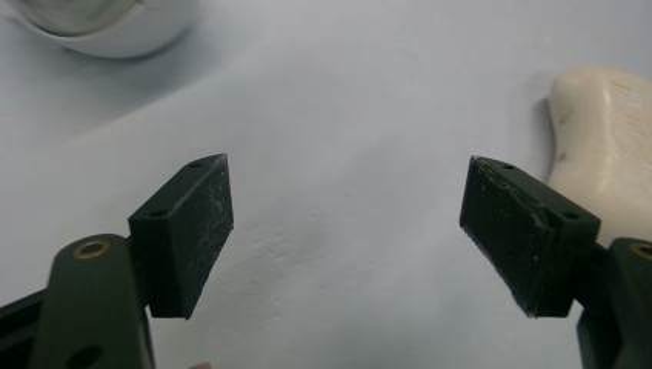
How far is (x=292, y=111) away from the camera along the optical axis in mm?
175

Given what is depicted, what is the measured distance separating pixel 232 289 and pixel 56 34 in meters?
0.13

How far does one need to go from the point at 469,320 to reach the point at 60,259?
14.6cm

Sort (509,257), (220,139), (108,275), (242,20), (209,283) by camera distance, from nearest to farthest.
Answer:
1. (108,275)
2. (509,257)
3. (209,283)
4. (220,139)
5. (242,20)

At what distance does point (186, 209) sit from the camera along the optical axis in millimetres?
78

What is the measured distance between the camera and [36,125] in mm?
161

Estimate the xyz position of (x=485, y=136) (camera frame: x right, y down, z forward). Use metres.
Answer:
(0.085, -0.026, 0.179)

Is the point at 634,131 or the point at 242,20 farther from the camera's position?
the point at 242,20

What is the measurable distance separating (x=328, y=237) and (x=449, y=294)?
5.9 cm

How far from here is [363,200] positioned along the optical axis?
0.16 metres

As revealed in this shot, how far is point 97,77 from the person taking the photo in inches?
6.82

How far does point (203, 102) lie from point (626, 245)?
17.3 centimetres

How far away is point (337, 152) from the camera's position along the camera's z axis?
168 millimetres

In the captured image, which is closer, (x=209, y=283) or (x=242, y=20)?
(x=209, y=283)

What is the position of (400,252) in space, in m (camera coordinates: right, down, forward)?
(0.034, 0.031, 0.152)

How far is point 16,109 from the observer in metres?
0.16

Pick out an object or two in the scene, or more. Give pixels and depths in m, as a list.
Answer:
- soap [608,134]: 0.148 m
- dish [99,26]: 0.141 m

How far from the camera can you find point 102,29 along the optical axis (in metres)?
0.14
